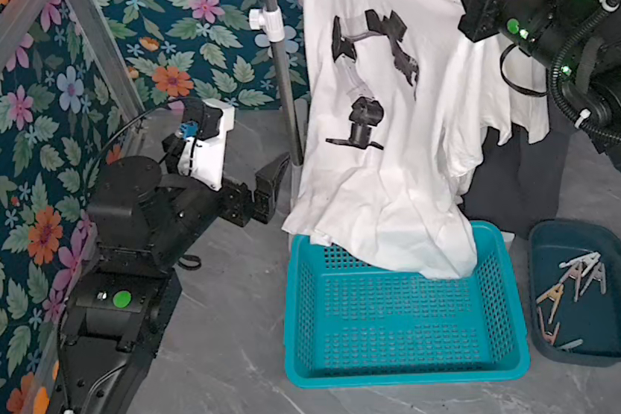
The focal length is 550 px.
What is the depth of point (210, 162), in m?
0.572
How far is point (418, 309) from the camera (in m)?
0.933
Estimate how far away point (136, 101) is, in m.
1.233
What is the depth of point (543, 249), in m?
0.968
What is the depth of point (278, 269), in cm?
98.7
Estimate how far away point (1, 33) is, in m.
0.795
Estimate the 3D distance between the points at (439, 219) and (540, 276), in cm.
22.0
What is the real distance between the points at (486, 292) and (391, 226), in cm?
19.3
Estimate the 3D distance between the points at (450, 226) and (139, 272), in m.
0.539
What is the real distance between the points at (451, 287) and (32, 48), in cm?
81.9
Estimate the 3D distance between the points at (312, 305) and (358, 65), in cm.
40.3
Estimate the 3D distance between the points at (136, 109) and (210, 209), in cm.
76.5
